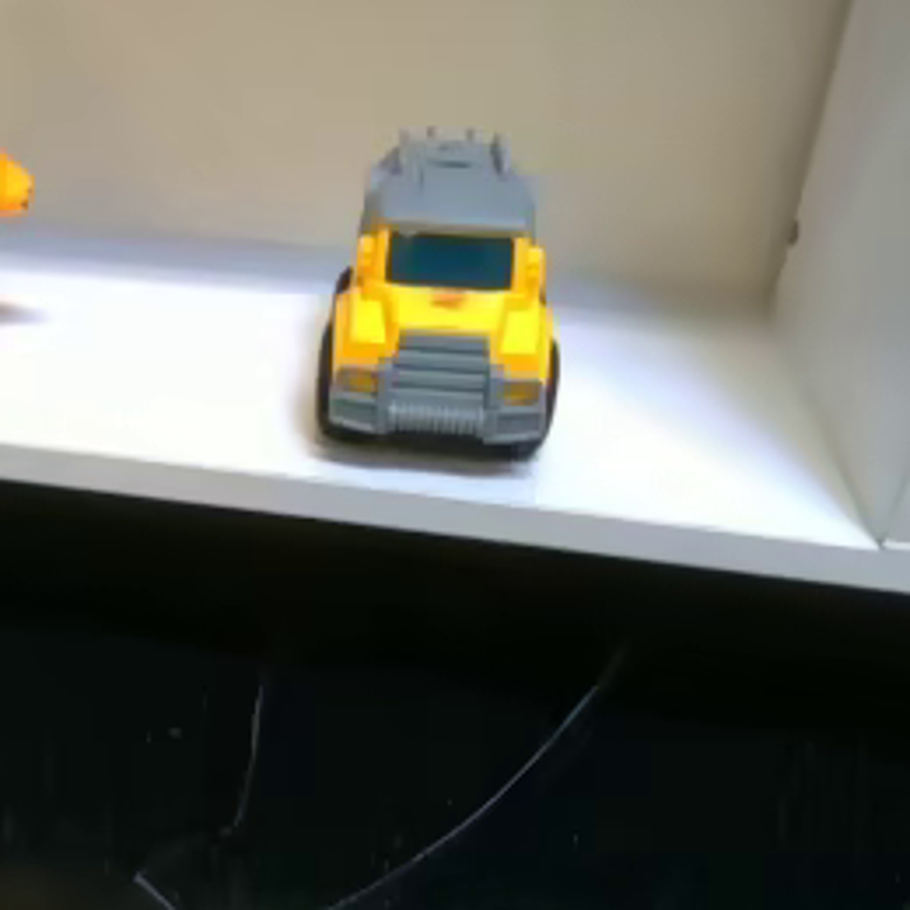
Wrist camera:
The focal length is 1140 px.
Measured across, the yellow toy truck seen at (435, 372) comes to five centimetres.
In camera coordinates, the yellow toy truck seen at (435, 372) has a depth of twenty-nine centimetres.
